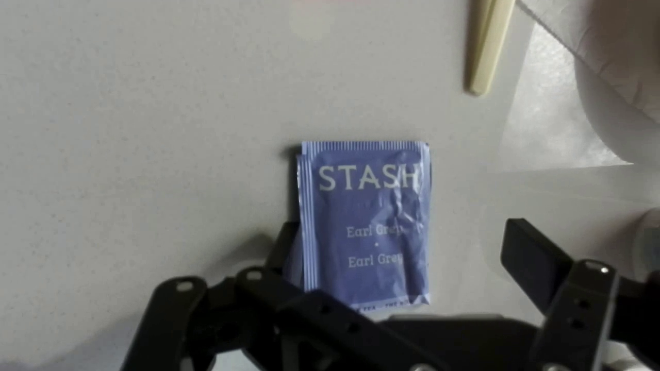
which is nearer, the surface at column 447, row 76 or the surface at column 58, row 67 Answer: surface at column 58, row 67
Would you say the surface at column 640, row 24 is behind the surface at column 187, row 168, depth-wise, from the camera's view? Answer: Yep
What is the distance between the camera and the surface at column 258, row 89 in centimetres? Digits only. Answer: 15.6
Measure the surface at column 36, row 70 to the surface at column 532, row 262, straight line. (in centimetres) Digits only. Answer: 18.8
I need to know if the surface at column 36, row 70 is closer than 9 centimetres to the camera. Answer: Nope
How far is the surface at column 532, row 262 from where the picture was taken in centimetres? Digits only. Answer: 13.8
